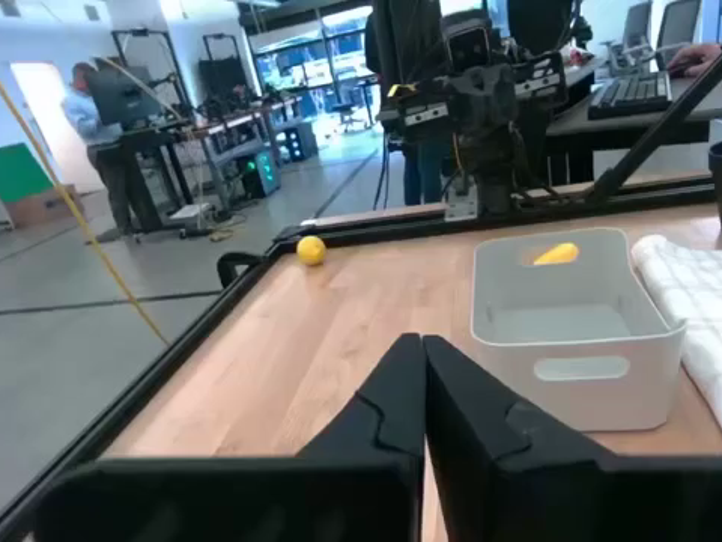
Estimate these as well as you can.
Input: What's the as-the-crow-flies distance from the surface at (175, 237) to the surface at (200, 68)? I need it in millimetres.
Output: 1915 mm.
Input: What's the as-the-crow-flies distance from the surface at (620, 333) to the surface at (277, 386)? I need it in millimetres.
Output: 330 mm.
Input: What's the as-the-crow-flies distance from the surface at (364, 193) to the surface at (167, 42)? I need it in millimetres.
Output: 2861 mm.
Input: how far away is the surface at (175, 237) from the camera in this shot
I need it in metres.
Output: 5.017 m.
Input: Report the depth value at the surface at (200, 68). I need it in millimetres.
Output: 5403 mm.
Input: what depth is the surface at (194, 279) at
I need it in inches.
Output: 146.4 in.
